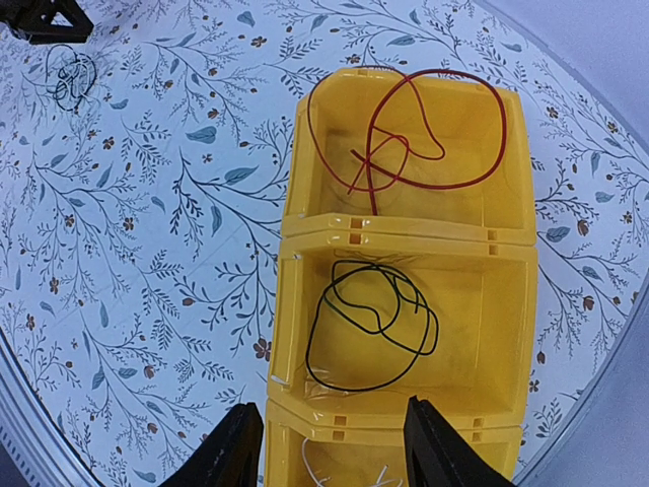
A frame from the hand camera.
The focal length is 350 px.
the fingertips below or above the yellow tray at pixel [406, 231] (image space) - Below
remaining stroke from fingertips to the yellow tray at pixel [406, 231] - 0.126 meters
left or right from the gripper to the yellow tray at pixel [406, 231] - Right
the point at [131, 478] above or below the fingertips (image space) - Below
